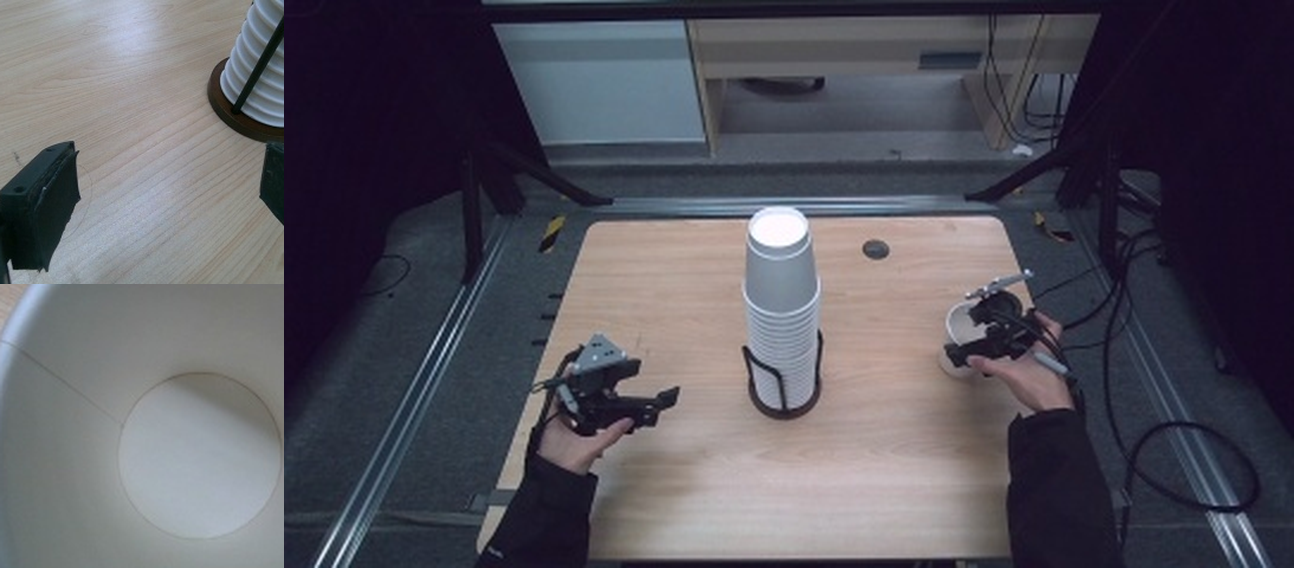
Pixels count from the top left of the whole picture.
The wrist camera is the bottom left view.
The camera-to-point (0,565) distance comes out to 0.063 m.
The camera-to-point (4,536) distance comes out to 0.064 m.
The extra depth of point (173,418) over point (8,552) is 0.071 m.
